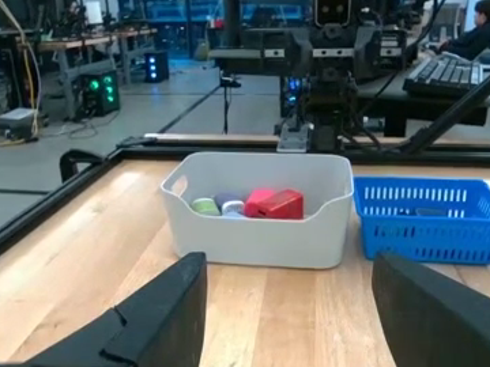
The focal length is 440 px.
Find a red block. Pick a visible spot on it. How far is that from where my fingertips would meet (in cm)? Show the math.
Where the fingertips would meet: pixel (288, 266), depth ≈ 11.0 cm
Red block: pixel (281, 205), depth ≈ 48.6 cm
Forward = object depth - fingertip depth = 48.6 - 11.0 = 37.6 cm
Right of the fingertips ≈ 2.7 cm
Down from the fingertips ≈ -0.1 cm
Distance = √(forward² + right² + down²) = √(37.6² + 2.7² + (-0.1)²) = 37.7 cm
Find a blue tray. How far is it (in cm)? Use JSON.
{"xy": [441, 220], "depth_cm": 41.9}
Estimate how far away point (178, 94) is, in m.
5.21
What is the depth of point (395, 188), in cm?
52.8
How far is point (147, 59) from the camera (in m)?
5.17
